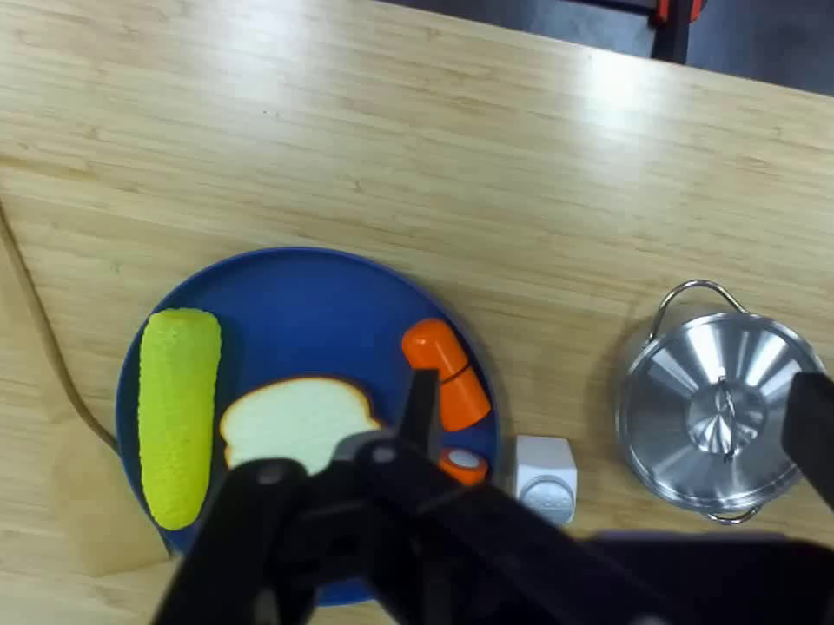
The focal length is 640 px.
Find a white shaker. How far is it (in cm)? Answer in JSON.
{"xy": [546, 477], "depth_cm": 36.3}
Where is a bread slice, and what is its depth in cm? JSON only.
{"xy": [301, 420], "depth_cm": 39.4}
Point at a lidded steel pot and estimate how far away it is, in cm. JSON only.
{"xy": [717, 413], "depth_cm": 36.1}
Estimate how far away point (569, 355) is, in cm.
41.3
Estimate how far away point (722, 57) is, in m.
0.602
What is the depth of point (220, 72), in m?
0.368
